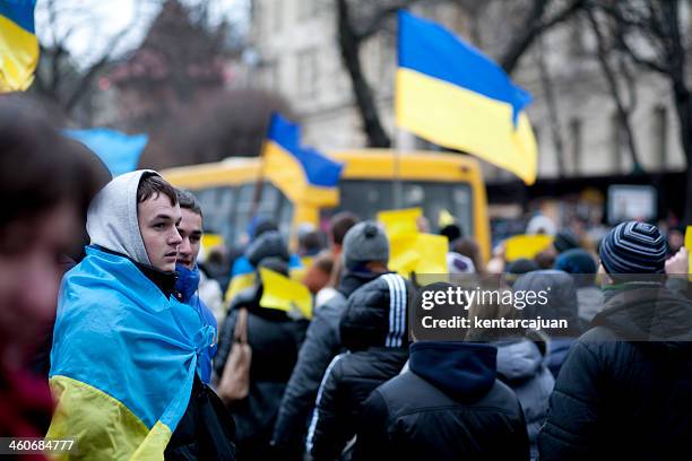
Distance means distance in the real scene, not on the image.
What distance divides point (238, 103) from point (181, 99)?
5.82 meters

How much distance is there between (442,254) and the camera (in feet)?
19.2

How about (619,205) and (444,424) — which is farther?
(619,205)

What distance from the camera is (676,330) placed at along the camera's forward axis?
3.17 metres

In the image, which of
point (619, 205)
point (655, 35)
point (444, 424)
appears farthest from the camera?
point (619, 205)

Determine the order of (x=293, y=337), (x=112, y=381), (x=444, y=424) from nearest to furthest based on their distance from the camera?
(x=112, y=381)
(x=444, y=424)
(x=293, y=337)

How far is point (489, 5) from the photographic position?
2781cm

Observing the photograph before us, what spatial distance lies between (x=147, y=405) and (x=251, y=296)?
305 centimetres

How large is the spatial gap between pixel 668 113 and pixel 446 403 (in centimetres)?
3316

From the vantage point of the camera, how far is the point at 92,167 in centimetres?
141

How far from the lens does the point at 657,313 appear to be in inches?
126

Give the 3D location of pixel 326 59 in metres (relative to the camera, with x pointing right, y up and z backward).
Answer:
(-1.02, 8.82, -49.88)

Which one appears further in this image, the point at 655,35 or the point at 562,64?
the point at 562,64

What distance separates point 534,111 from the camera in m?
37.6

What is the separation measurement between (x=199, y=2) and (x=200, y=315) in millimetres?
22149

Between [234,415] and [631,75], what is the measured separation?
23.7 m

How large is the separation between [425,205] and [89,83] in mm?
7638

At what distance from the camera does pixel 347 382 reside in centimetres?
409

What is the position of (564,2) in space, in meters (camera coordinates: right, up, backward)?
(5.05, 5.26, -22.34)

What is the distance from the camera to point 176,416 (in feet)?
9.27

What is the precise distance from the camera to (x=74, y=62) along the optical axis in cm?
1800

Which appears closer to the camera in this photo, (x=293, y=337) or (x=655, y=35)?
(x=293, y=337)

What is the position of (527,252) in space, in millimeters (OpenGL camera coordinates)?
(1518, -184, -8102)
